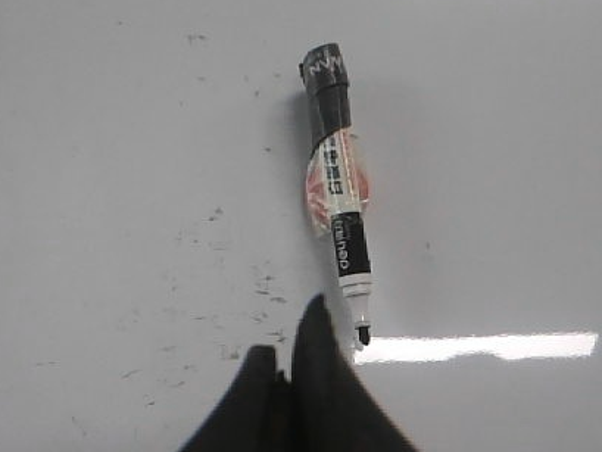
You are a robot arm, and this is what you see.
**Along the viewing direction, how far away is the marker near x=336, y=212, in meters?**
0.320 m

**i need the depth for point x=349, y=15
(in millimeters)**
366 mm

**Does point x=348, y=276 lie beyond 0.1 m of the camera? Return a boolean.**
True

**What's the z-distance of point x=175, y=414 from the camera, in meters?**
0.325 m

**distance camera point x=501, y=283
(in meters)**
0.336 m

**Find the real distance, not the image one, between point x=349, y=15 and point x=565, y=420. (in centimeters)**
21.8 cm

